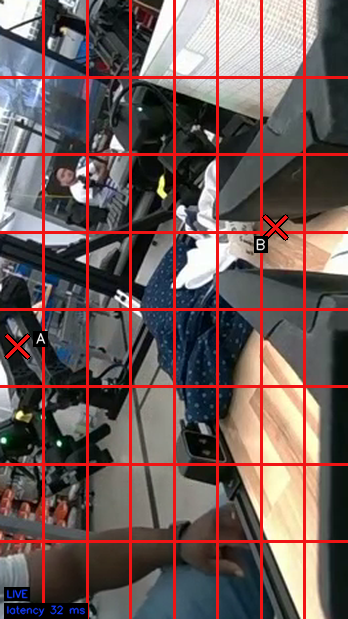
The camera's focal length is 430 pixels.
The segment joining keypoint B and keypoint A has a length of 63 cm.
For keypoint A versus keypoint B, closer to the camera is keypoint B.
